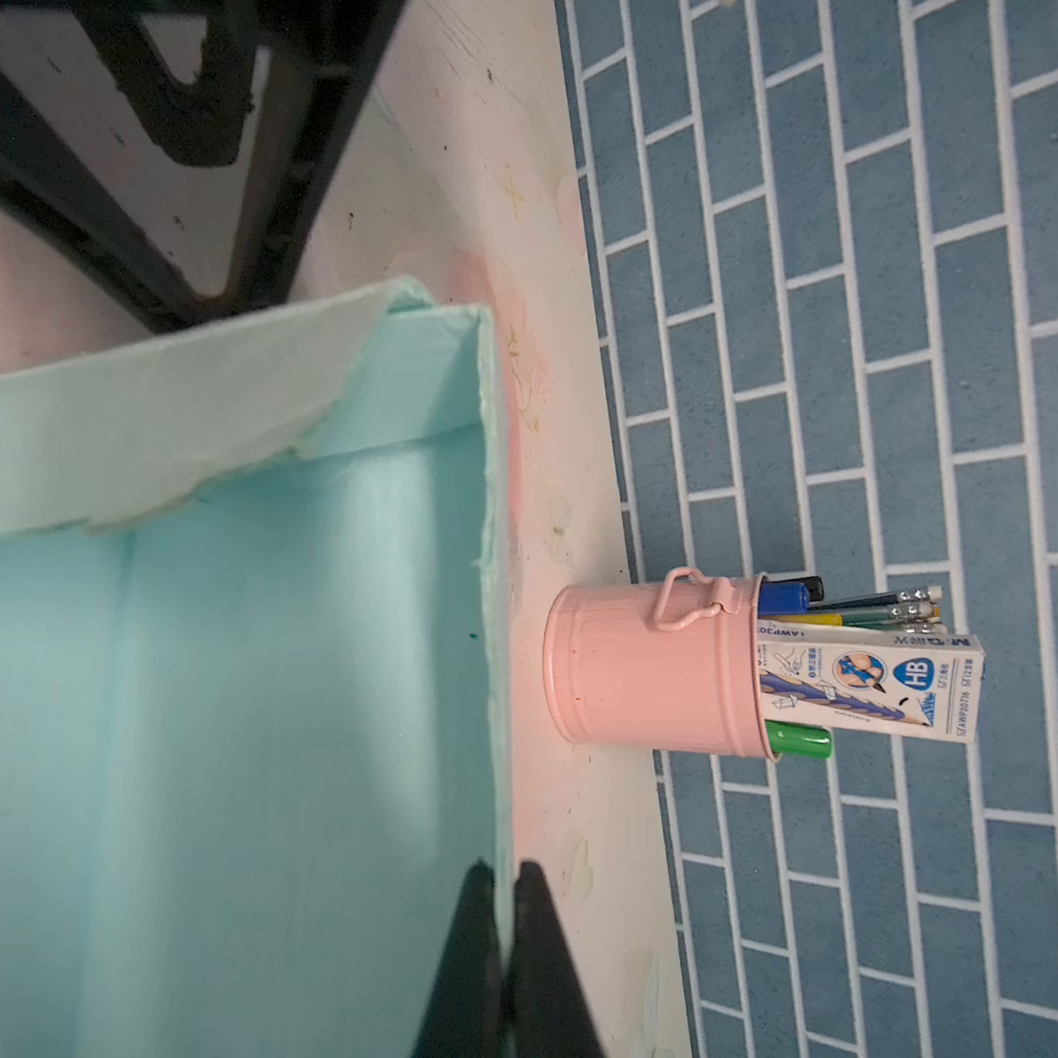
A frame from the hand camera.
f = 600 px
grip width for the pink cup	0.113 m
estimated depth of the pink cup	0.324 m
